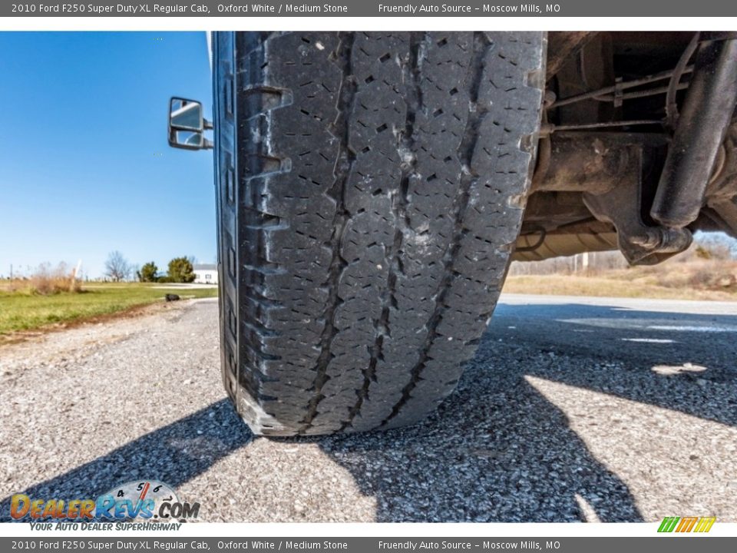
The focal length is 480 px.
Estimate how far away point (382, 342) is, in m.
0.470
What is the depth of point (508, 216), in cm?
43.5
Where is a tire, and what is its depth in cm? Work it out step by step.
Pixel: (364, 216)
Endpoints: (302, 432), (419, 32)
Size in the image = √((419 - 302)² + (432 - 32)²) = 417 px
Real size ≈ 36.0 cm
Depth = focal length · real size / size in the image = 480 · 36.0 / 417 = 41.4 cm
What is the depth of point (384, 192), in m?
0.407
